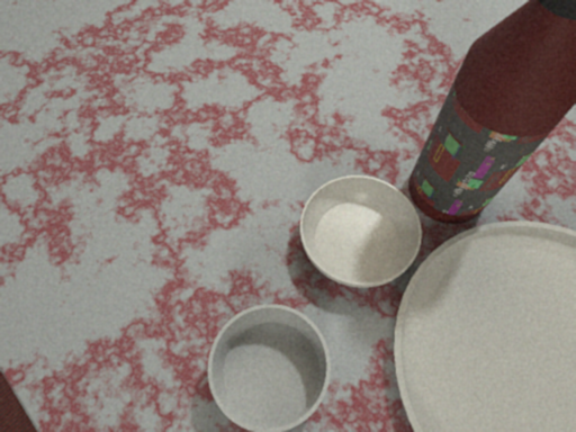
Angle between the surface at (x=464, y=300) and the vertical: 90°
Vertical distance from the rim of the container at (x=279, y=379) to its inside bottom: 28 millimetres
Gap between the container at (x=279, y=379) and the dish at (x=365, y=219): 32 millimetres
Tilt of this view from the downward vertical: 26°
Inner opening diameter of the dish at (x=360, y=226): 78 millimetres
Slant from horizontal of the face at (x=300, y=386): 0°
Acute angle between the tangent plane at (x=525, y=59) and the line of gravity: 25°
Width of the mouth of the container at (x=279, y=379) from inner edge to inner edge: 65 millimetres
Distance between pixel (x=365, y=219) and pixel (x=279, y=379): 125 millimetres
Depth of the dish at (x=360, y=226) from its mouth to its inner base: 20 millimetres
